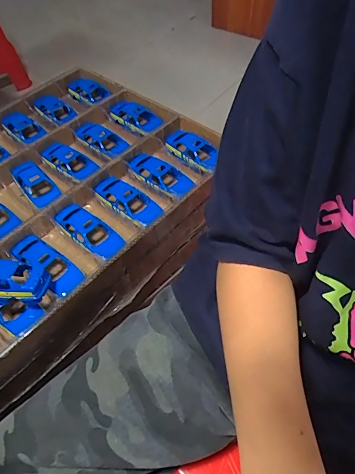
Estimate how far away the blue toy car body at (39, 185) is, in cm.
64.1
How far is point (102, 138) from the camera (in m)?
0.695
